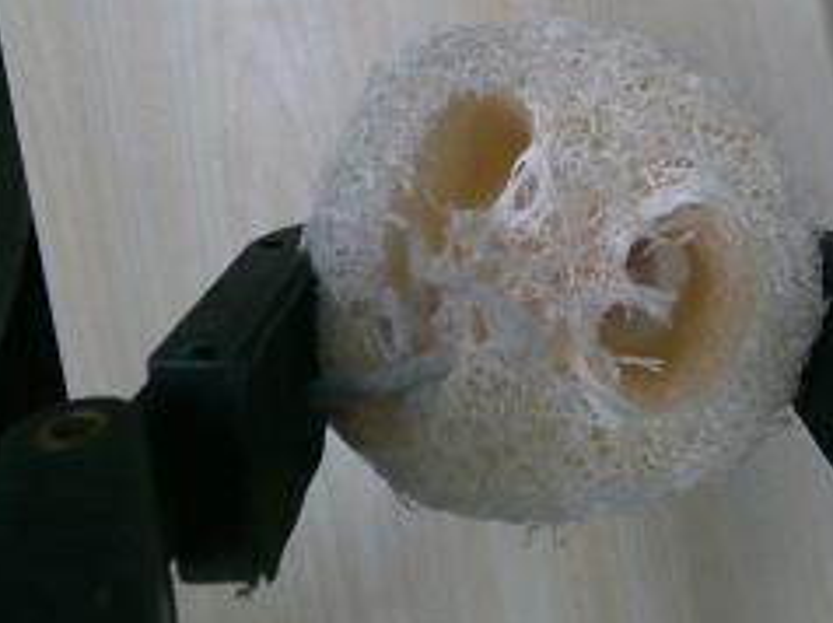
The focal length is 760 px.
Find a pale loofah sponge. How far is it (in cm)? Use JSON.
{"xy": [565, 243], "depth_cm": 7.3}
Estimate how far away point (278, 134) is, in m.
0.197
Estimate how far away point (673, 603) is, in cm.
18.9
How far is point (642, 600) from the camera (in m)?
0.190
